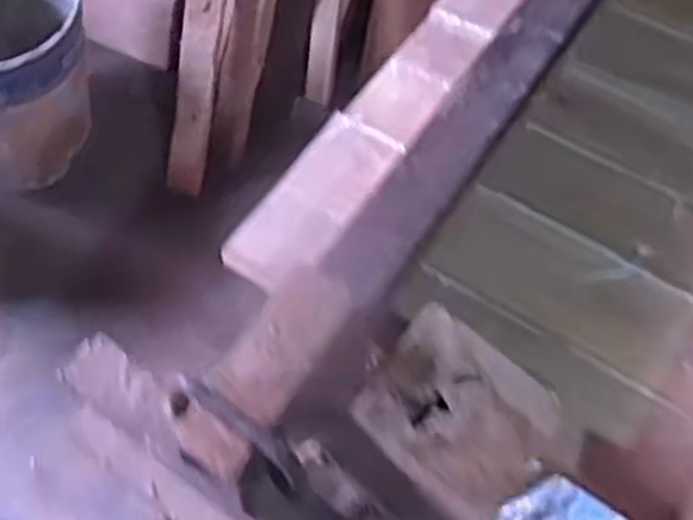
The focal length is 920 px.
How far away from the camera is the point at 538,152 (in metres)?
0.96

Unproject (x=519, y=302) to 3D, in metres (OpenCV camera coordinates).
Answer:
(0.143, 0.035, 0.894)

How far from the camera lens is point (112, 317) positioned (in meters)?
1.62

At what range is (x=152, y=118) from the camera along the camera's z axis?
1.74 meters

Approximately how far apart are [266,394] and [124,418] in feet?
0.40

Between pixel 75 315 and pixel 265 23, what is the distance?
2.024ft

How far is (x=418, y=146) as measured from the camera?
829 mm

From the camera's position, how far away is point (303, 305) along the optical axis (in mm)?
695

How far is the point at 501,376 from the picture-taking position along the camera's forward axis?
2.444 ft

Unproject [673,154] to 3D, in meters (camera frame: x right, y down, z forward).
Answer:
(0.305, -0.109, 1.006)

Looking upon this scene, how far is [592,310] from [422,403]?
246 millimetres

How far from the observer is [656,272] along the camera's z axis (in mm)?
929

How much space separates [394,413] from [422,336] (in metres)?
0.07

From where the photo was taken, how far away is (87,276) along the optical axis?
1.62m

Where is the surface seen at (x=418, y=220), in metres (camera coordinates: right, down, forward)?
(0.051, -0.035, 0.785)

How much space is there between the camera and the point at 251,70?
1.62m

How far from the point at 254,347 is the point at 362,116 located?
1.193ft
